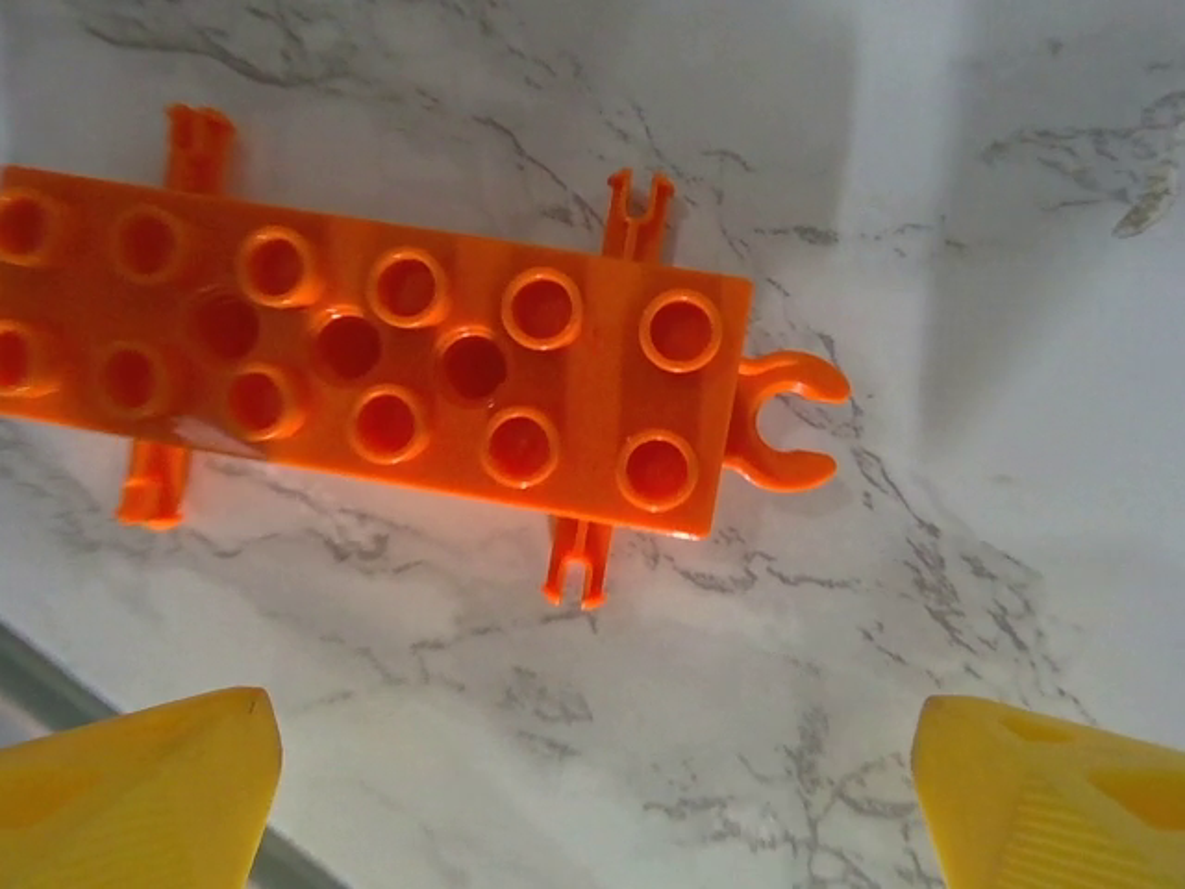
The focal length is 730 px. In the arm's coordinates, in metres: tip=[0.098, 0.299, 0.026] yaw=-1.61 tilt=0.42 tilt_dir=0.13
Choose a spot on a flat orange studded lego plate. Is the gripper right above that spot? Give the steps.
Flat orange studded lego plate: pixel (371, 352)
Going straight down, the gripper lands at: (605, 690)
Gap right in the picture ≈ -0.029 m
Gap up in the picture ≈ 0.048 m
Picture right, in the arm's axes = (cos(yaw), sin(yaw)) = (cos(-1.61), sin(-1.61)) = (-0.039, -0.999)
Picture up, in the arm's axes = (-sin(yaw), cos(yaw)) = (0.999, -0.039)
Move = gap right × picture right + gap up × picture up = -0.029 × (-0.039, -0.999) + 0.048 × (0.999, -0.039) = (0.049, 0.027) m
Goal = tip + move = (0.098, 0.299) + (0.049, 0.027) = (0.147, 0.326) m
Length of the move = √(0.049² + 0.027²) = 0.056 m
Lined up (within 0.02 m)? 0.056 ≥ 0.02, so no
